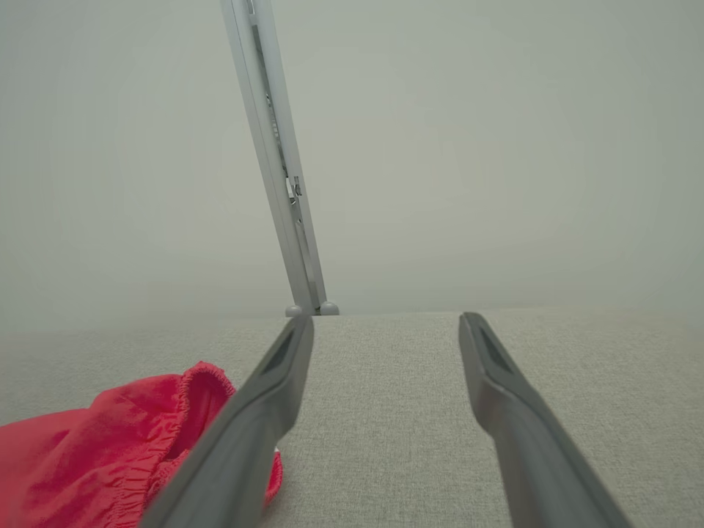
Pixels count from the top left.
As seen in the photo, which lies farther from the camera: the surface at <338, 147> or the surface at <75, 452>? Reply in plain English.
I think the surface at <338, 147>.
what depth is the surface at <135, 306> at
Reply in plain English.
Around 85.6 cm.
Tell me the distance from the viewpoint to the surface at <404, 198>. Reply in plain English.
Roughly 65.2 cm from the viewpoint.
What's the distance from my viewpoint to the surface at <70, 42>? Reply in plain English.
66.1 cm, roughly.
